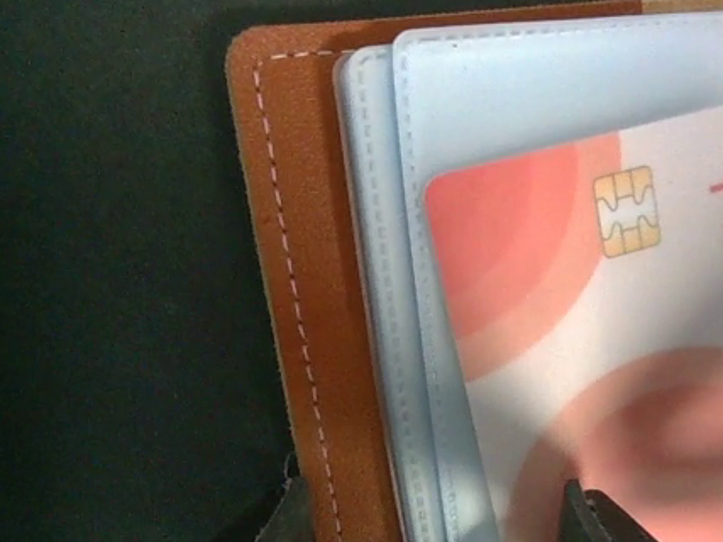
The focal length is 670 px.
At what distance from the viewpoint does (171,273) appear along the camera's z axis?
91mm

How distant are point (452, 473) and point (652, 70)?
0.06 metres

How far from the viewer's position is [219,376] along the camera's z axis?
0.307ft

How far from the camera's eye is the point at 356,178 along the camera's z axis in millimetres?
82

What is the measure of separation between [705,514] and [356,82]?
8.0cm

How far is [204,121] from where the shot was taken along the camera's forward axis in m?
0.09

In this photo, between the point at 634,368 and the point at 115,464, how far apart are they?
0.238ft

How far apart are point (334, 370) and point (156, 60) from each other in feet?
0.15

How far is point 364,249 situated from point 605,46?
0.04 m

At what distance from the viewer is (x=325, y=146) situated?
84mm

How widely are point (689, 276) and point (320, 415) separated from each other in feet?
0.18

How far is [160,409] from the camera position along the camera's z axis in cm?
9.3

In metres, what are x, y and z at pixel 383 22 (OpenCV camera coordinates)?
(0.003, -0.032, 0.088)

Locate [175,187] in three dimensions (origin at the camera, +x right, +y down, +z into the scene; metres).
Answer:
(-0.024, -0.011, 0.090)

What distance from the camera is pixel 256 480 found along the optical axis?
0.315ft

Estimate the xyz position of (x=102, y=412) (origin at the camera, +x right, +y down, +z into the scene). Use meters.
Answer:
(-0.034, 0.019, 0.092)

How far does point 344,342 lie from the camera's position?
0.292 ft

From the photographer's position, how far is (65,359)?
0.09m
